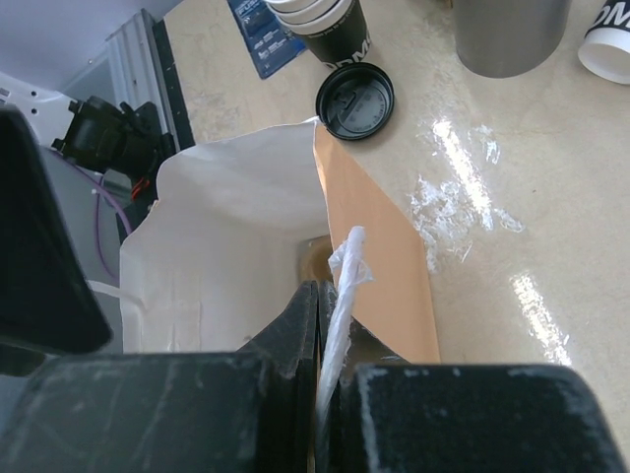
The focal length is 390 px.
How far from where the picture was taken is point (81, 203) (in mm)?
650

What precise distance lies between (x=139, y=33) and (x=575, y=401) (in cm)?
81.9

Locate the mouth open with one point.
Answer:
(256, 236)

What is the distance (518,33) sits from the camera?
1.130 feet

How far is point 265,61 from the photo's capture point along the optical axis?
0.542 m

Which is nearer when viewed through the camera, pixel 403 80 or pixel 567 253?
pixel 567 253

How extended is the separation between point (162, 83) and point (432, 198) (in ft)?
1.603

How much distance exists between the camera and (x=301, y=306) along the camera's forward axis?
11.2cm

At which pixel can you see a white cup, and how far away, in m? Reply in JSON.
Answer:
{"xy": [609, 40], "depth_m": 0.318}

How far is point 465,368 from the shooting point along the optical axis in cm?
3.3

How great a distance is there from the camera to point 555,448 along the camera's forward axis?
2.9 centimetres

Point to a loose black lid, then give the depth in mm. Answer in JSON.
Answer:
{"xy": [354, 101], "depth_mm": 458}

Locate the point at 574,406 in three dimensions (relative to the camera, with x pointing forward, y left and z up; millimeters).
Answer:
(31, -20, -13)

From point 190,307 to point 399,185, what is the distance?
268 mm

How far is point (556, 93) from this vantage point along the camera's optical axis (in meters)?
0.380

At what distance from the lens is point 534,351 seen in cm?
34.9

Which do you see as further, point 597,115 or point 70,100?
point 70,100

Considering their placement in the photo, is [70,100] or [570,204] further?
[70,100]

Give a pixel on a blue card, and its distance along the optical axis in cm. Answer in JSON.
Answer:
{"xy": [261, 33], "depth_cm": 55.4}

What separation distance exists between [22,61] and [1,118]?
2.607 feet

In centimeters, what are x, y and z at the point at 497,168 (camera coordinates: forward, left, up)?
(39.1, -17.7, 7.5)

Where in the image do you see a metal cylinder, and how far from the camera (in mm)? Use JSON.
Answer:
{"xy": [507, 33], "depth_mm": 345}
